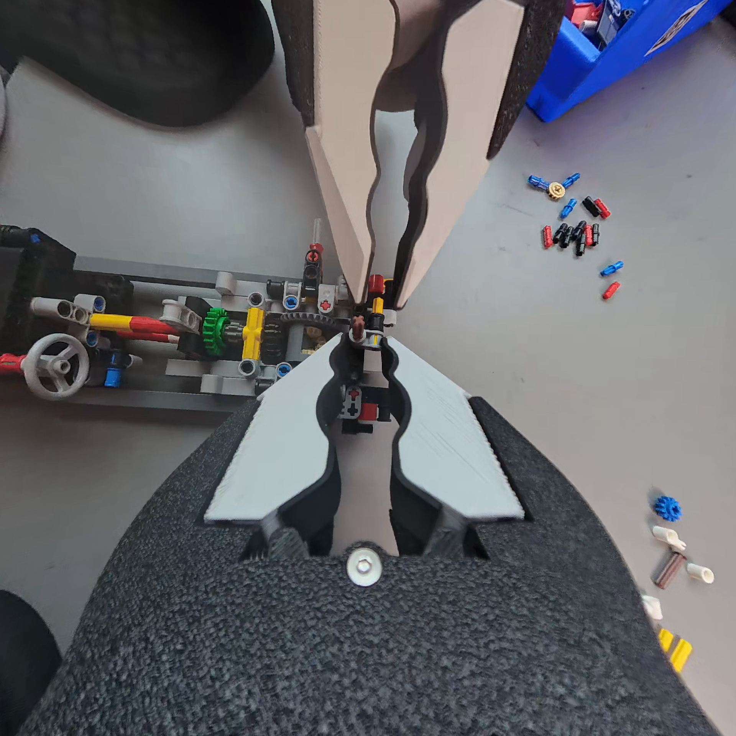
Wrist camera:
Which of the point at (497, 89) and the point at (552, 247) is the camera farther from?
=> the point at (552, 247)
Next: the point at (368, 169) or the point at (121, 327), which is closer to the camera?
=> the point at (368, 169)
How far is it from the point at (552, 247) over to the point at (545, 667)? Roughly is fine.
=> 24 cm
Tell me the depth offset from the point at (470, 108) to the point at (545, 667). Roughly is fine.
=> -6 cm
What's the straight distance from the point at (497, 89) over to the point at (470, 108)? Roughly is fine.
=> 1 cm
